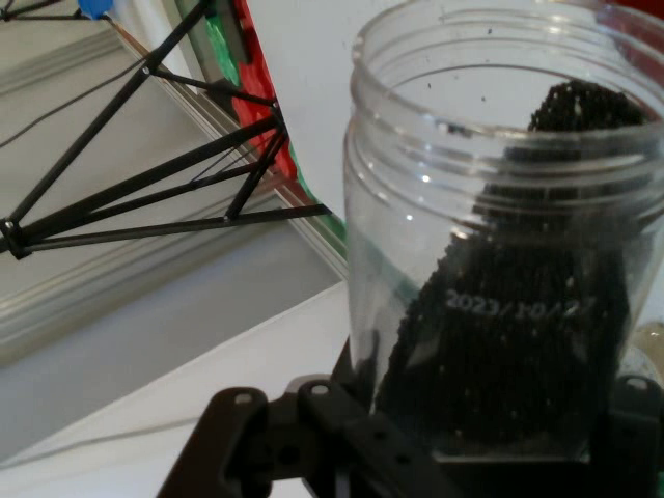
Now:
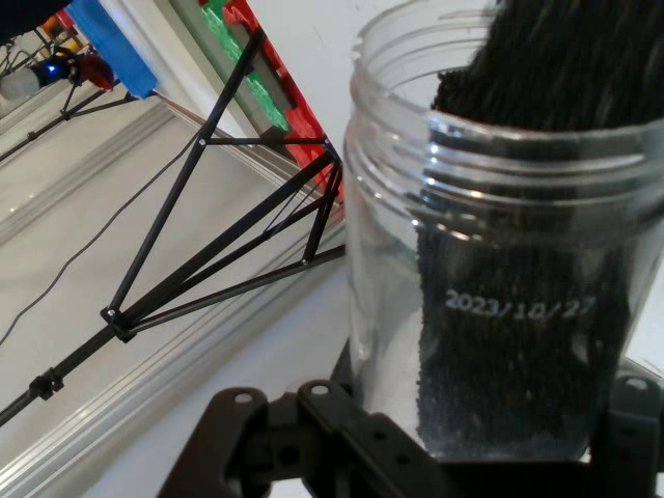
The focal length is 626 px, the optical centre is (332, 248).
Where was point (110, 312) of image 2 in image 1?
[8, 224]
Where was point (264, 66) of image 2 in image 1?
[227, 13]
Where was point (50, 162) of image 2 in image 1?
out of view
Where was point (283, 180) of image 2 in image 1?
[219, 134]
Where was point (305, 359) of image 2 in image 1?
[204, 317]
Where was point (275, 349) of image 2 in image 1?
[175, 301]
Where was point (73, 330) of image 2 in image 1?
out of view
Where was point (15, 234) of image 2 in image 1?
out of view
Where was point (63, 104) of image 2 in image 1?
[6, 4]
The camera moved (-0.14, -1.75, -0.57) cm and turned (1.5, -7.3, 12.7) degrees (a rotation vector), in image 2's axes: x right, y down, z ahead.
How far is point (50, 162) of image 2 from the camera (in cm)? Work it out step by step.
Same point in image 1: out of view, so can't triangulate
Estimated depth ≈ 249.7 cm
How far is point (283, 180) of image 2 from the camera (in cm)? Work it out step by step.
Same point in image 1: (219, 134)
Lens distortion: small
With the camera's turn undone = (219, 134) rotated by (-1.5, 7.3, -12.7) degrees = (280, 171)
Shift in y = 171 − 180 = -9 px, too small to triangulate
Estimated depth ≈ 147.1 cm
